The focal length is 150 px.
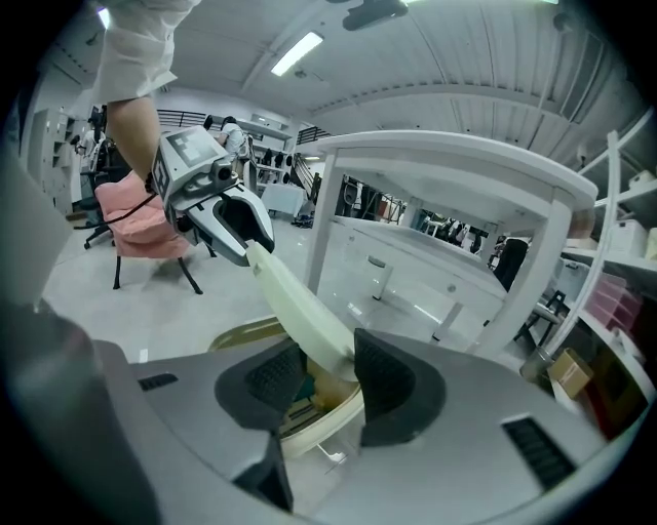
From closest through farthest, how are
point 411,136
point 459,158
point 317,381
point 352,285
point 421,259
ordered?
1. point 459,158
2. point 411,136
3. point 421,259
4. point 317,381
5. point 352,285

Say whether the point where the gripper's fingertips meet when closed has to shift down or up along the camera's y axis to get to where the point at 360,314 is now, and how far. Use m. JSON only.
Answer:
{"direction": "down", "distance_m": 0.336}

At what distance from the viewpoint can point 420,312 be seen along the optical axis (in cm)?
112.2

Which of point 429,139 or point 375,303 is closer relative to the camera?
point 429,139

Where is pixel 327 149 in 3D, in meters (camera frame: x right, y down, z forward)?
(-0.011, -0.301, 0.388)

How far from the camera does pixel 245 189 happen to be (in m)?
0.215

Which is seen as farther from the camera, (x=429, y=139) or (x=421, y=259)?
(x=421, y=259)

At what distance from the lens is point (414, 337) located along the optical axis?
84.8 cm

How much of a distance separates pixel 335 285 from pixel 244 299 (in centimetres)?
68.2

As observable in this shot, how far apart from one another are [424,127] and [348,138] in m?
4.387

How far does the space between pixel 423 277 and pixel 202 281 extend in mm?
1211

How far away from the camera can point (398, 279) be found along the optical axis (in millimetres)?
1632

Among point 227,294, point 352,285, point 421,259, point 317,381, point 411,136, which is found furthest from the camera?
point 352,285

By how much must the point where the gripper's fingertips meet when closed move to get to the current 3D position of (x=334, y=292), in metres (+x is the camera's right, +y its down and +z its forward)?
(0.025, 0.228, 1.044)

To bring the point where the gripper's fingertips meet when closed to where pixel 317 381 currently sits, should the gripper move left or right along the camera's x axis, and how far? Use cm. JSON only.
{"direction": "left", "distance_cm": 3.6}

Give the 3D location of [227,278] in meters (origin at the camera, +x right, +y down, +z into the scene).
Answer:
(-0.741, 0.163, 0.975)

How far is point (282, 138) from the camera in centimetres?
335.7

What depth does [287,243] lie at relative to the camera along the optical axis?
189.8cm

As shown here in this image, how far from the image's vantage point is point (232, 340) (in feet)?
0.739

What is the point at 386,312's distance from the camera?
105.2 cm

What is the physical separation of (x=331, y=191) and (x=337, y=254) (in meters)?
1.519

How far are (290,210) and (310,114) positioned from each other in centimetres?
316.2

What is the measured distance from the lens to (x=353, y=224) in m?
0.420

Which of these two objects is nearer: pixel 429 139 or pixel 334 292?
pixel 429 139

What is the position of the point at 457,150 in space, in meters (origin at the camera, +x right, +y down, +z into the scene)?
(0.201, -0.169, 0.178)

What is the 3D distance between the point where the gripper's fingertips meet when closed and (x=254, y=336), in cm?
22.7

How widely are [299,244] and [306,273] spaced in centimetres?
148.8
